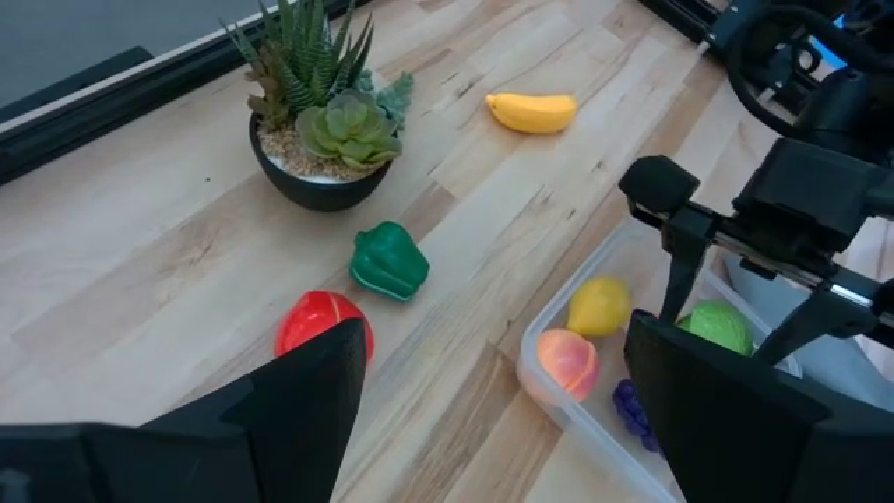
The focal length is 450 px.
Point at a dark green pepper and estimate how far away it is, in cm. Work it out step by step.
Position in the image: (389, 264)
Opposite edges: (355, 244), (426, 274)
Size in pixels = sqrt((426 - 355)^2 + (274 - 244)^2) = 77 px
Real size: about 5.4 cm
Depth = focal length * real size / size in pixels = 450 * 5.4 / 77 = 31.6 cm
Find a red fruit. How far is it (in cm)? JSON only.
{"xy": [324, 308], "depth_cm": 27.8}
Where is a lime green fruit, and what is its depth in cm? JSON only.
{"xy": [715, 322], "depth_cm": 27.7}
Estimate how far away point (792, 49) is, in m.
0.585
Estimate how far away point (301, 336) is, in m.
0.262
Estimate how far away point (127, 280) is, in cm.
29.5
